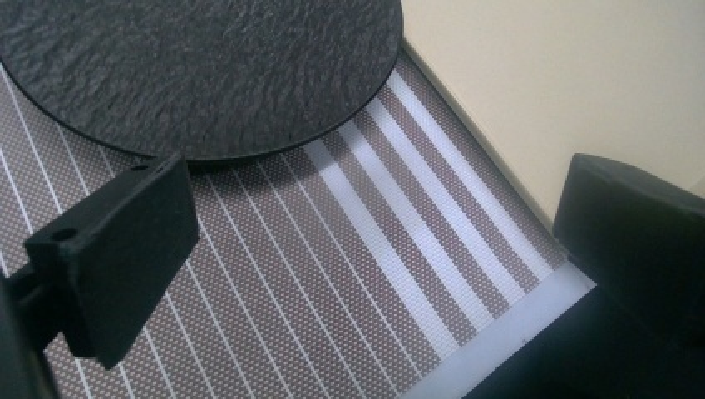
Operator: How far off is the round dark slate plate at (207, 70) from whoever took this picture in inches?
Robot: 7.4 inches.
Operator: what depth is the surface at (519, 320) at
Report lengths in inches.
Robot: 6.9 inches.
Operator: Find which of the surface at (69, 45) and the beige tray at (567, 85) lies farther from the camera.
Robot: The beige tray at (567, 85).
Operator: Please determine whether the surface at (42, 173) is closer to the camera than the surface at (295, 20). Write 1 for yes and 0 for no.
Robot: 1
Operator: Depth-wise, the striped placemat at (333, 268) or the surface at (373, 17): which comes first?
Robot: The striped placemat at (333, 268).
